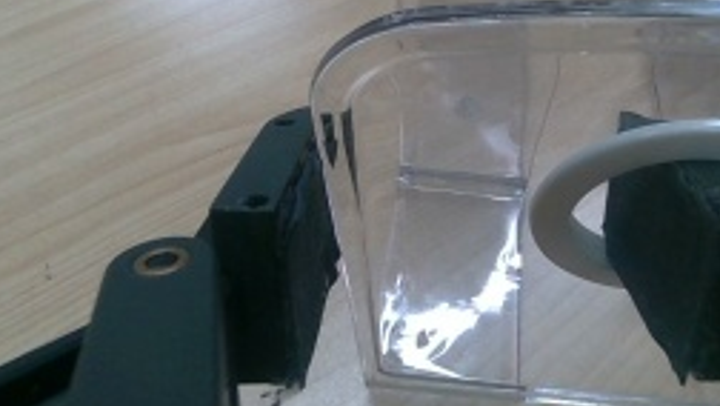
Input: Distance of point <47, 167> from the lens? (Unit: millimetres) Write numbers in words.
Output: two hundred forty-seven millimetres
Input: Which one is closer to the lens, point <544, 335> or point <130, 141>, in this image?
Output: point <544, 335>
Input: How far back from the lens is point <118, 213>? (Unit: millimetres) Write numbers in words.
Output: two hundred thirty-three millimetres
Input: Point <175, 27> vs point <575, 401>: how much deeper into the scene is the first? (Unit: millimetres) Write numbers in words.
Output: one hundred two millimetres
